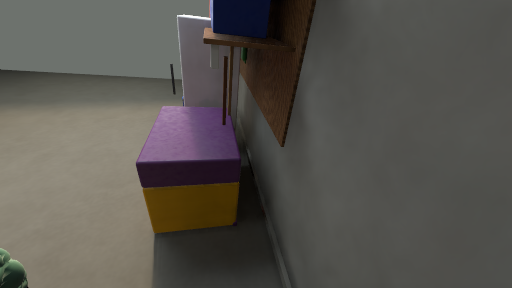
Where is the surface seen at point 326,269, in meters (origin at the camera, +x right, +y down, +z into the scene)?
(0.422, 0.752, 1.195)

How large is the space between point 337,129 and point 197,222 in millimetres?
1648

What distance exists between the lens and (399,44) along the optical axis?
28.28 inches

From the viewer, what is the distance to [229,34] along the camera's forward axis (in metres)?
1.571

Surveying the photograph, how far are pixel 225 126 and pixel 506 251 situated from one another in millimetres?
1981

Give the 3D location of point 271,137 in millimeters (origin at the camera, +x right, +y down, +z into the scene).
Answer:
(171, -72, 2205)

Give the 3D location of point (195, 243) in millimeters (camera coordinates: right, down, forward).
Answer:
(-594, 976, 1957)

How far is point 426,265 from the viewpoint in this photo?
0.640 metres

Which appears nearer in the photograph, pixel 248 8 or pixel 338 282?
pixel 338 282

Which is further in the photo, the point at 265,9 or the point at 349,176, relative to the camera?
the point at 265,9

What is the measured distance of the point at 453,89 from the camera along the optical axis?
1.845 ft

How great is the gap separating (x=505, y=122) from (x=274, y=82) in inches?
65.64

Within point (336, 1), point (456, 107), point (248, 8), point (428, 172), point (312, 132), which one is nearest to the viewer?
point (456, 107)

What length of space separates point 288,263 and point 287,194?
2.022ft

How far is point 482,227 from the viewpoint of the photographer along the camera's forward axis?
0.507 m

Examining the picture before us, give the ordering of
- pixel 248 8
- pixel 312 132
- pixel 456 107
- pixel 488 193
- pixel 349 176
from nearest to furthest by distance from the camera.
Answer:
pixel 488 193 → pixel 456 107 → pixel 349 176 → pixel 312 132 → pixel 248 8

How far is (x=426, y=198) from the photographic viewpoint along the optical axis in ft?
2.090

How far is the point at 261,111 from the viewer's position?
248.8 cm

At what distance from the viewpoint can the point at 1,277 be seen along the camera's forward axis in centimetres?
62.1

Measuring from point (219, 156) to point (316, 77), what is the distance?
974 millimetres

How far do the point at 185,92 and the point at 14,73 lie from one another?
619.7cm

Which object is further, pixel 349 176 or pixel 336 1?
pixel 336 1

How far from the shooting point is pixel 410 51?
680 mm
